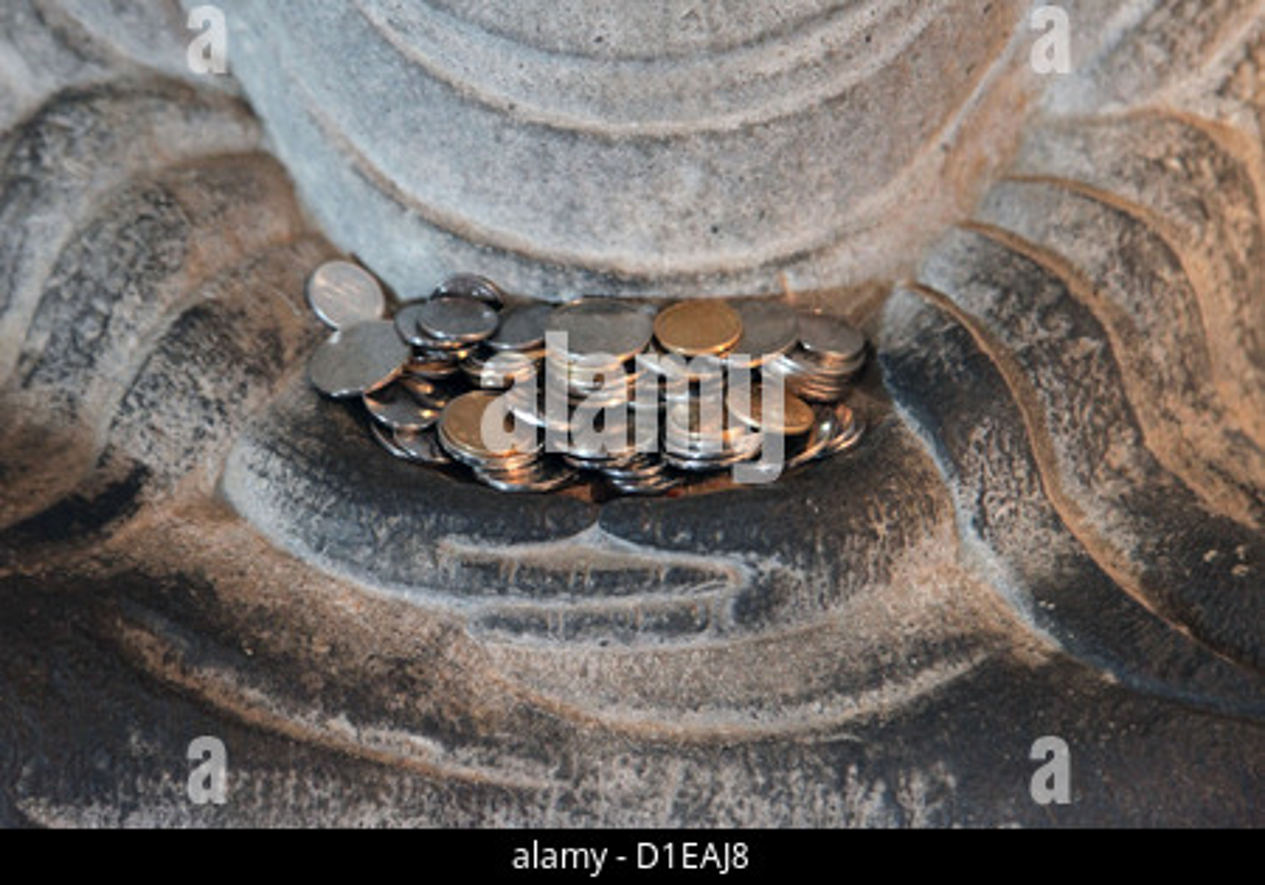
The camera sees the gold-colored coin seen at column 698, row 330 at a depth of 59.3 centimetres.
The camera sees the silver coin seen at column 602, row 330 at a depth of 59.3 centimetres.
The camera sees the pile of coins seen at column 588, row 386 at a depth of 58.7 centimetres.
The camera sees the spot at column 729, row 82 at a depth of 57.2 centimetres.
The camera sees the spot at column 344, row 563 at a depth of 56.4 centimetres.
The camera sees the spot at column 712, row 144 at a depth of 58.0 centimetres.
